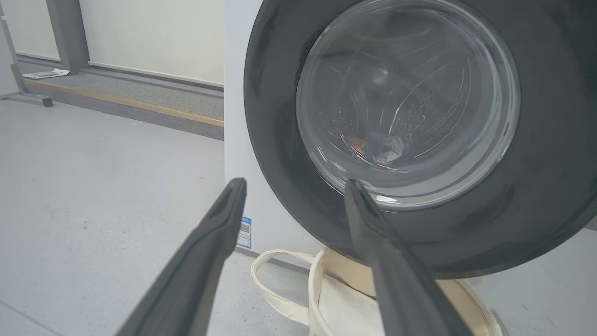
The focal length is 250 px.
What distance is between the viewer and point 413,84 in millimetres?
400

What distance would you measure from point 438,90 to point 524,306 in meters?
0.679

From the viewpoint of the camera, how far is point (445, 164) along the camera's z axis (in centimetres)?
43.3

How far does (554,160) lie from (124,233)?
0.957m

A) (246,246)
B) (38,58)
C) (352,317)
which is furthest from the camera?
(38,58)

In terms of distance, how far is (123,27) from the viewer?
143.3 centimetres

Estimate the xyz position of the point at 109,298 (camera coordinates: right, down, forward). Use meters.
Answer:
(-0.421, 0.291, 0.555)

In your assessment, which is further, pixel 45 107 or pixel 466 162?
pixel 45 107

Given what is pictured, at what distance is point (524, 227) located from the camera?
1.159 ft

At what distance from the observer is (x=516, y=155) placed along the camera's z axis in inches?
13.68

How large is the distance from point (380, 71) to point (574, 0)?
23.9cm

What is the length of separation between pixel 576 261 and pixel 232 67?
1246mm

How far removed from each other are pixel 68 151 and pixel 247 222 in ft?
3.210

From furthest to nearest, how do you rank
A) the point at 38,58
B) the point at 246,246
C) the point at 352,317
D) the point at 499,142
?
the point at 38,58
the point at 246,246
the point at 352,317
the point at 499,142

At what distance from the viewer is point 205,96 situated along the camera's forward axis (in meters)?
1.447

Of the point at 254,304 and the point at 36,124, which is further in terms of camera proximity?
the point at 36,124

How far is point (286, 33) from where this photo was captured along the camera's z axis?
373 mm

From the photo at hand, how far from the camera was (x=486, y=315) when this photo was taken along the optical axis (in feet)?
1.280

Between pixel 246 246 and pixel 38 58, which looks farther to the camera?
pixel 38 58

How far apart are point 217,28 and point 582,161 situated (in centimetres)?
147.7

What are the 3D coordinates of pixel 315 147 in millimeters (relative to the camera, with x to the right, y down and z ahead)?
(34, -40, 487)

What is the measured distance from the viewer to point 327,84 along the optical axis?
1.431 ft

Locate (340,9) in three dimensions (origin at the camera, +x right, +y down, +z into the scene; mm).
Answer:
(63, -236, 357)
